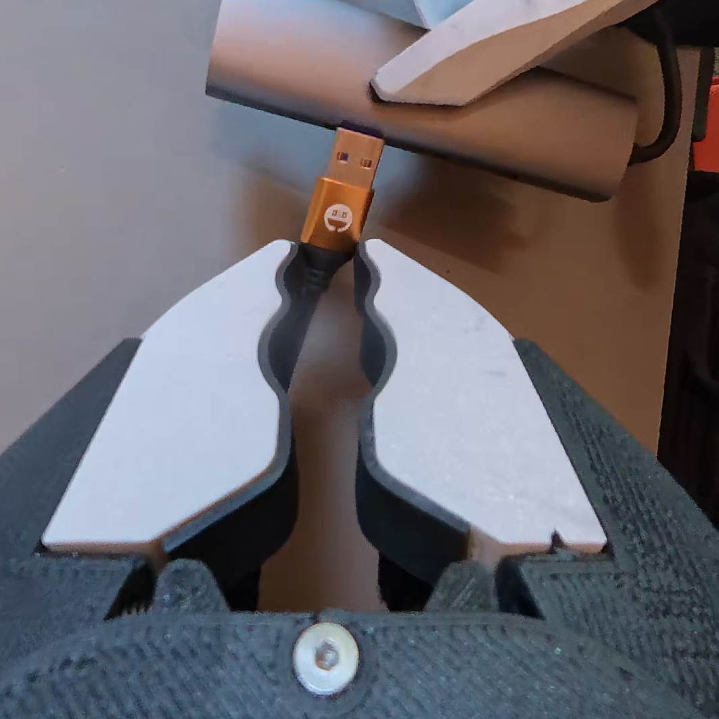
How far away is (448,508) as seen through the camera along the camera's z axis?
2.80 inches

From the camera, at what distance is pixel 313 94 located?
0.120 meters

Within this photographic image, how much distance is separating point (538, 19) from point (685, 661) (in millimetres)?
110

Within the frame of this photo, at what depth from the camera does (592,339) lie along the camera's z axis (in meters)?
0.256

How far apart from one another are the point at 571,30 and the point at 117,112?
0.110 meters

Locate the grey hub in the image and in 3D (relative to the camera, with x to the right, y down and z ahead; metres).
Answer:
(298, 58), at (-0.014, -0.069, 0.116)

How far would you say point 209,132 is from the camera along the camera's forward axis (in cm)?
14.5

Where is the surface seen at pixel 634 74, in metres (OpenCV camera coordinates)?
(0.143, -0.150, 0.275)

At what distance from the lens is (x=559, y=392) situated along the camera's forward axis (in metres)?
0.088

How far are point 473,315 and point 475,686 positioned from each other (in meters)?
0.062

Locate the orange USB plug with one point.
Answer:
[339, 209]

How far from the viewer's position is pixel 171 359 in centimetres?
8.9

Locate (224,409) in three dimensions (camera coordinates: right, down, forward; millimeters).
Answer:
(-20, 7, 81)

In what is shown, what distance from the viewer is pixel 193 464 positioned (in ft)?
0.243

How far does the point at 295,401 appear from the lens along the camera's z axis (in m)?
0.169
